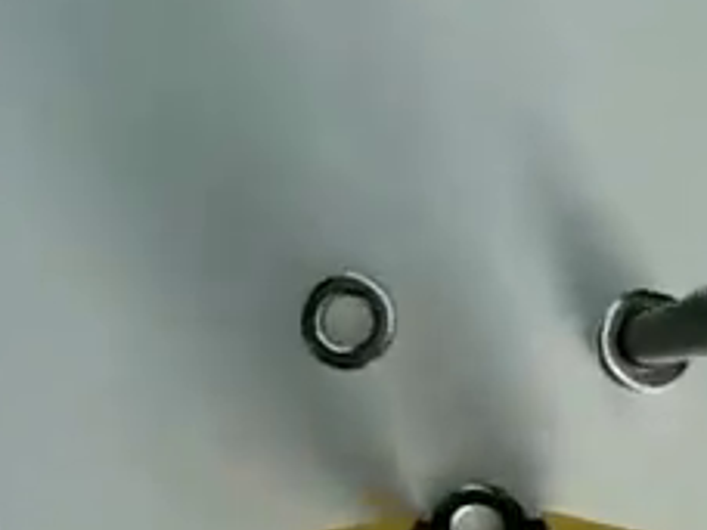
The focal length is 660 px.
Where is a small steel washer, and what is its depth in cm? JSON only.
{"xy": [348, 286], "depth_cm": 12.9}
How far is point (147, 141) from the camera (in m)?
0.139
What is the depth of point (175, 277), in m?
0.132
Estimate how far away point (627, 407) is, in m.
0.124
